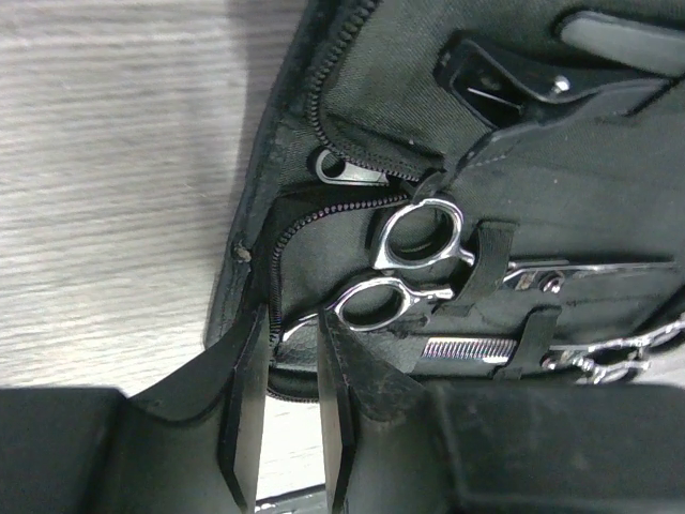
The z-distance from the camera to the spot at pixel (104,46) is 3.7 in.
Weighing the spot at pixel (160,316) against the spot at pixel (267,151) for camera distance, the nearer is the spot at pixel (267,151).
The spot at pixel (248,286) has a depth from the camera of 5.5 in.
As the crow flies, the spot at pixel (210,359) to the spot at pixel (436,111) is 3.3 in.
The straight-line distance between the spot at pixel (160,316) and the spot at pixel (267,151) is 2.6 in.
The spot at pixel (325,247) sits 5.4 in from the camera.
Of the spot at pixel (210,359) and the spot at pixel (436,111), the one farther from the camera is the spot at pixel (436,111).
